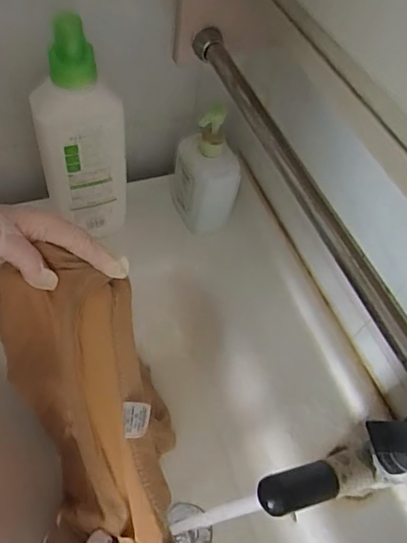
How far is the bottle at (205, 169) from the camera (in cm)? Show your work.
Endpoints: (215, 106), (200, 234)
Actual size: about 16.1 cm
Apparent size = sqrt((215 - 200)^2 + (234 - 106)^2) = 129 px
Focal length: about 450 px
Distance from the camera = focal length * actual size / apparent size = 450 * 16.1 / 129 = 56.2 cm
